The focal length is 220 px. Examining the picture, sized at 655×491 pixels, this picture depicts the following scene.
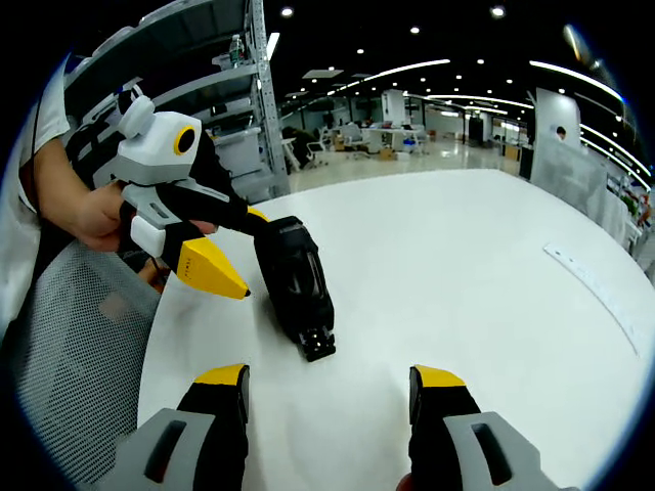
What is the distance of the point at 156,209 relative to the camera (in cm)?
11.7

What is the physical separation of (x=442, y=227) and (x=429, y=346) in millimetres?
206

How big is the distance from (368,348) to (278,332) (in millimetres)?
83

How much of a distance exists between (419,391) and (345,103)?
641.5cm

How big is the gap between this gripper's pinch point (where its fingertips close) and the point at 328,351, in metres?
0.038

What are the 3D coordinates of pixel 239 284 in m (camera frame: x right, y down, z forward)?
(-0.051, 0.015, 0.115)

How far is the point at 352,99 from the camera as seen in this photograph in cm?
475.4

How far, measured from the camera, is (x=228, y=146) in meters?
0.947

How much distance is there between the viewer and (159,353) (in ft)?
0.545

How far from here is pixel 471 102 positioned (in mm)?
3812

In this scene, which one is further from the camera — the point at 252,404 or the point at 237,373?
the point at 252,404

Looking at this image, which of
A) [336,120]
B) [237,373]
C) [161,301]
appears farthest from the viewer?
[336,120]

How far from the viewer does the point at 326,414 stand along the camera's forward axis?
0.397 feet

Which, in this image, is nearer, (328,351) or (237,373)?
(237,373)

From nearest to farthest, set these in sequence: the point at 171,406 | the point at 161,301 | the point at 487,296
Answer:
the point at 171,406, the point at 487,296, the point at 161,301

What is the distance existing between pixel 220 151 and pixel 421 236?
3.616 feet

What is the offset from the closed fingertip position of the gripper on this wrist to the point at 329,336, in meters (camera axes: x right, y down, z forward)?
(-0.005, 0.001, 0.042)

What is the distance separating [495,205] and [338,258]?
1.220 ft

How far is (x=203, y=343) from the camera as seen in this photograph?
0.592 ft

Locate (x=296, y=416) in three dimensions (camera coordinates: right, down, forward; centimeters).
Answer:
(-2.4, 11.0, 12.1)

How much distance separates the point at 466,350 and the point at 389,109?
5982 millimetres

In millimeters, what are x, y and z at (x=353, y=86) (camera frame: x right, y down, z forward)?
(638, -4733, 4545)

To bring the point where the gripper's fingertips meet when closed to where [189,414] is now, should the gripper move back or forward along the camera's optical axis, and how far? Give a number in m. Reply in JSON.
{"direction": "back", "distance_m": 0.078}

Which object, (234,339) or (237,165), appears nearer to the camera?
(234,339)

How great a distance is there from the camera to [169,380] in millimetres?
141

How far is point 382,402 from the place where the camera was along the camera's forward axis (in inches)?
4.85

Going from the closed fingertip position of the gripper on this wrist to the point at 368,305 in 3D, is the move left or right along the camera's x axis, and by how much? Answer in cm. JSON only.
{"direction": "right", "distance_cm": 3.2}
